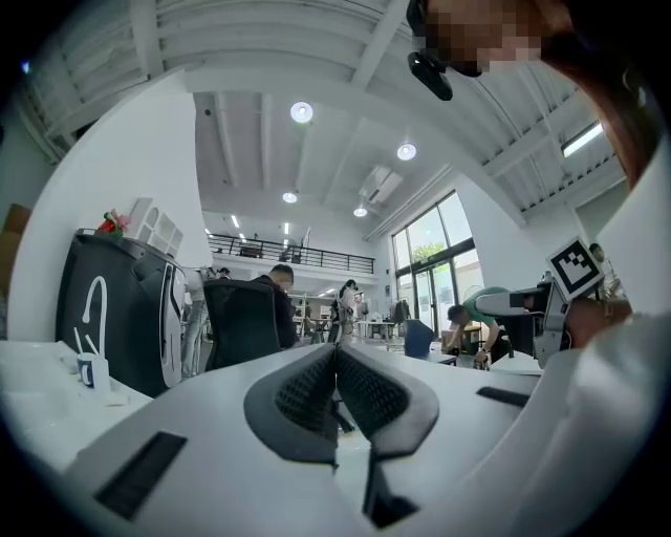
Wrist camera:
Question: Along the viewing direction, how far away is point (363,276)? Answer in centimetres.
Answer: 737.4 cm.

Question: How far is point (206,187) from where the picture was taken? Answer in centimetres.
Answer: 517.6 cm.

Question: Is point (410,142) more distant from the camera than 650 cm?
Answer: No.

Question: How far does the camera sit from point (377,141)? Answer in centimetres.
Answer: 420.8 cm.

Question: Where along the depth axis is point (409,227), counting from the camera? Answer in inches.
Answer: 250.1 in.

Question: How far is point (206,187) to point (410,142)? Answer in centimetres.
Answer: 790.2 cm.

